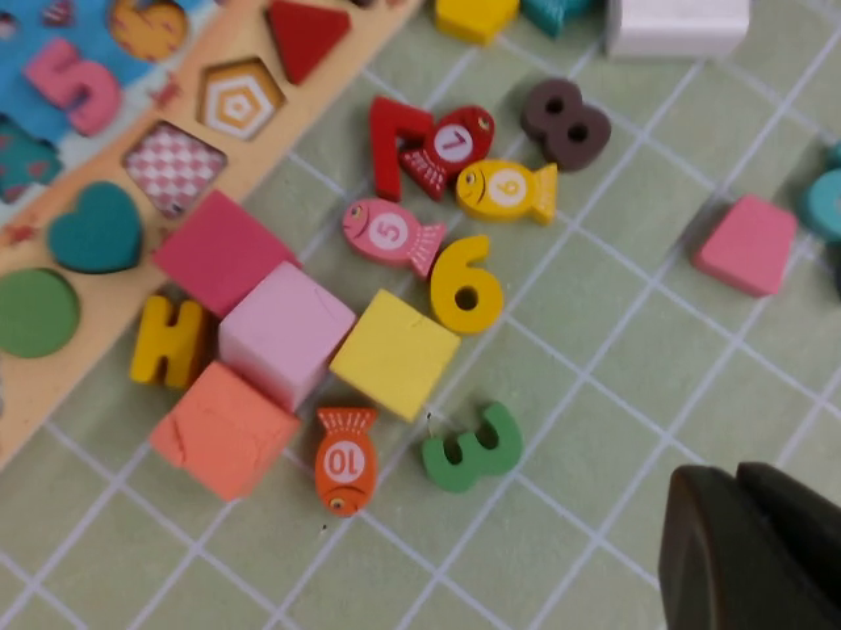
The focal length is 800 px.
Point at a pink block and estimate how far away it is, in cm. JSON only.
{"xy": [748, 242], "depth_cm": 32.0}
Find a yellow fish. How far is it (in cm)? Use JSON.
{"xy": [506, 190], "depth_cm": 31.9}
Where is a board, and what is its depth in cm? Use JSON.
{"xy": [133, 63], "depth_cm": 33.4}
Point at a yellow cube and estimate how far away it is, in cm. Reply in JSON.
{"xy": [396, 356], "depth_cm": 28.6}
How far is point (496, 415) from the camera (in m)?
0.30
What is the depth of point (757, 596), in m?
0.08
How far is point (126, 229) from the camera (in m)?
0.31
